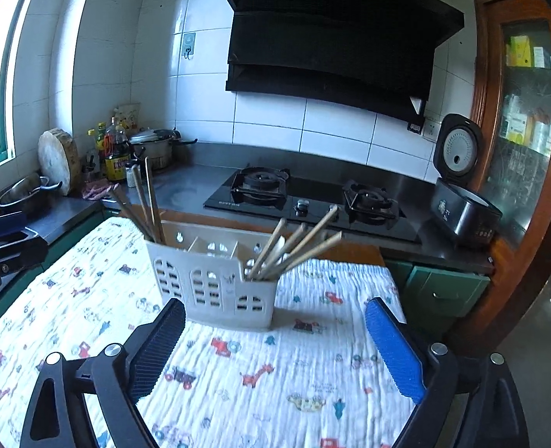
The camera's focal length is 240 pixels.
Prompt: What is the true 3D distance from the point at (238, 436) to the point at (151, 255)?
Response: 26.6 cm

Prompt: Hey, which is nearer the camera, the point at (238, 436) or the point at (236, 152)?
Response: the point at (238, 436)

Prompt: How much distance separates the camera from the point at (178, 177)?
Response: 98.5 cm

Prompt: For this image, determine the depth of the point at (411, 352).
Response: 6.6 cm

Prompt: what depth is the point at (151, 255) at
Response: 30.1 cm

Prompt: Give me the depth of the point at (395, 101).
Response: 86.0 cm

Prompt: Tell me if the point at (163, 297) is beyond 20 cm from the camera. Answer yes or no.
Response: yes

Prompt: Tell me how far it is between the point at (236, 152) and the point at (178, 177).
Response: 31.0 cm

